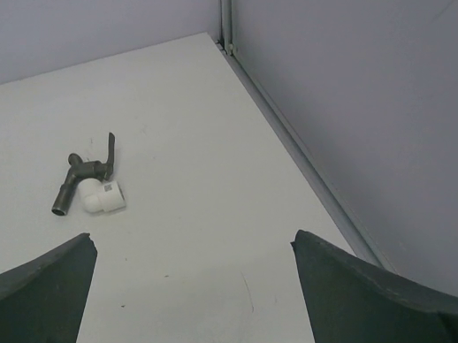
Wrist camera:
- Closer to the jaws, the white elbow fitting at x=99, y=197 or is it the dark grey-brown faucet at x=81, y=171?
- Nearer: the white elbow fitting
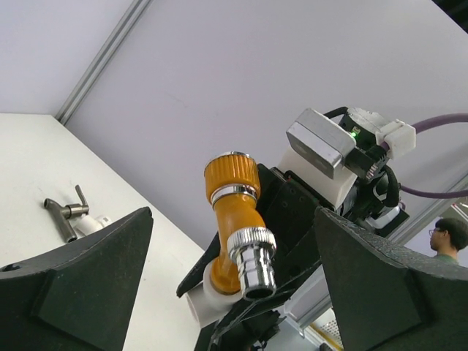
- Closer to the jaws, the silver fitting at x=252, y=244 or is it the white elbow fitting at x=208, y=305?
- Nearer: the silver fitting
